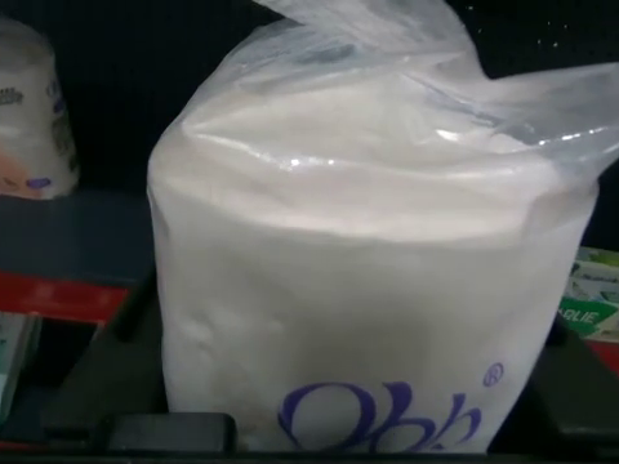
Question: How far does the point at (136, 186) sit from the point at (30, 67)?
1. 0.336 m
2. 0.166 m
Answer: 2. 0.166 m

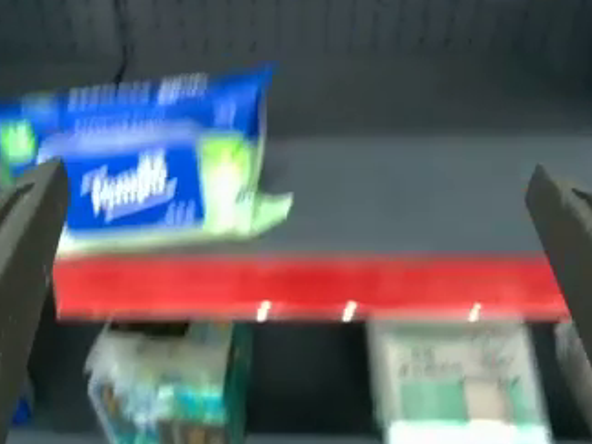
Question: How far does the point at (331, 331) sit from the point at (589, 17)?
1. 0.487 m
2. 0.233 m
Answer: 1. 0.487 m

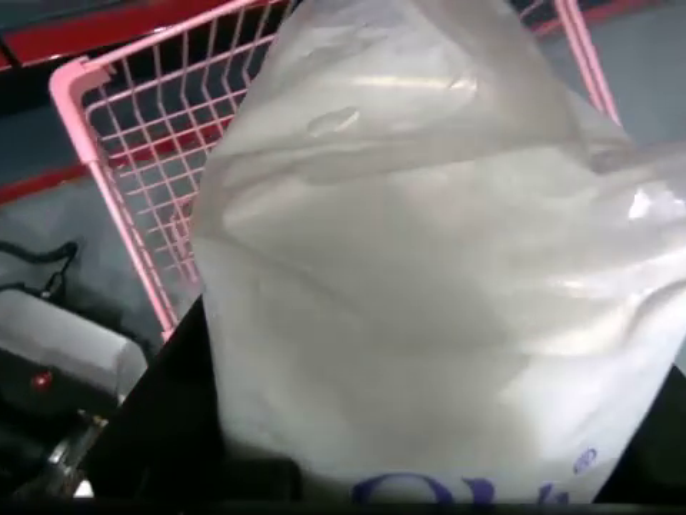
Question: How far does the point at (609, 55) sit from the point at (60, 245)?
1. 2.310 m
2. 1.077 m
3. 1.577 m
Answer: 3. 1.577 m

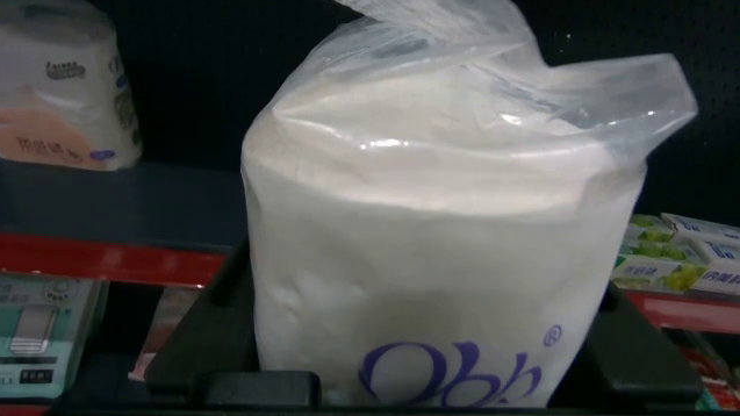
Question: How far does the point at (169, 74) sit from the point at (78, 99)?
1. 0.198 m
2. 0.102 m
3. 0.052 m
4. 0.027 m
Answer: 2. 0.102 m

